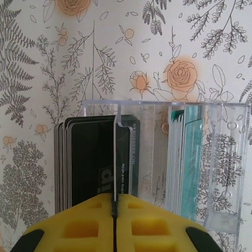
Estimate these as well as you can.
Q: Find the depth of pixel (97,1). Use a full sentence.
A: Pixel (97,1) is at a depth of 0.22 meters.
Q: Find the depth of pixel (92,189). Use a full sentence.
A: Pixel (92,189) is at a depth of 0.12 meters.
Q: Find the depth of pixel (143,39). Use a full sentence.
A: Pixel (143,39) is at a depth of 0.21 meters.
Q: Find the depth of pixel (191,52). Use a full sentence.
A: Pixel (191,52) is at a depth of 0.20 meters.
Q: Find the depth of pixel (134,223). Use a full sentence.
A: Pixel (134,223) is at a depth of 0.07 meters.
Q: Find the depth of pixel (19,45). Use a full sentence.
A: Pixel (19,45) is at a depth of 0.26 meters.
